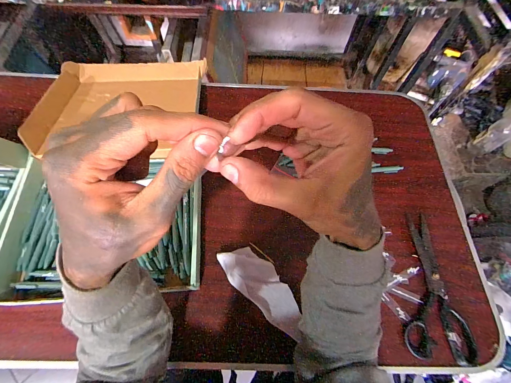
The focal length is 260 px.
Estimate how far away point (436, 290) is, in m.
0.450
